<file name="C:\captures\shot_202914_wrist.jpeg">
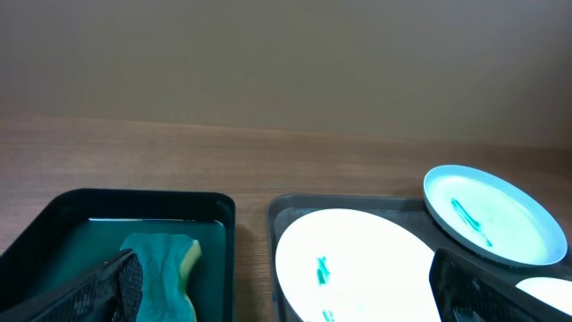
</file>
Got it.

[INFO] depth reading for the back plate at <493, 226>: 40.4 cm.
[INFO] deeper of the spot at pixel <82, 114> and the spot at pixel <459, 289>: The spot at pixel <82, 114>.
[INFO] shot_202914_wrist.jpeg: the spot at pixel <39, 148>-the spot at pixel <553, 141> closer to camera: The spot at pixel <39, 148>.
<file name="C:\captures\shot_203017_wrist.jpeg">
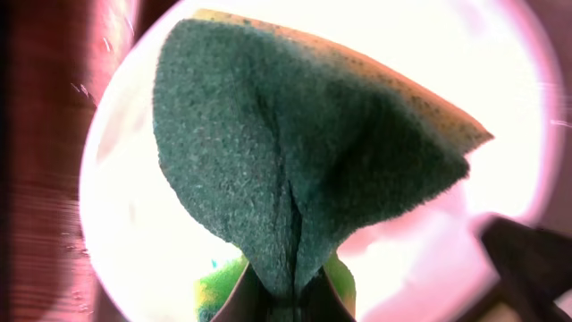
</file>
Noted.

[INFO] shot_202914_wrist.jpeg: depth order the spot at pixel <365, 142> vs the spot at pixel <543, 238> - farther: The spot at pixel <365, 142>.
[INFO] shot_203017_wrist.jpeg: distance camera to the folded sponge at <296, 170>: 7.4 cm.
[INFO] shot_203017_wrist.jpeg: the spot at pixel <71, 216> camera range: 13.5 cm.
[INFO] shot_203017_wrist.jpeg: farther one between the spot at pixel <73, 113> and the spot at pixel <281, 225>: The spot at pixel <73, 113>.
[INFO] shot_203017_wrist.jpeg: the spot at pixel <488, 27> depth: 12.3 cm.
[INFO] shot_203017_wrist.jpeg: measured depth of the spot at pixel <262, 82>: 7.6 cm.
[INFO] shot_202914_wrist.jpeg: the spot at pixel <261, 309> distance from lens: 26.5 cm.
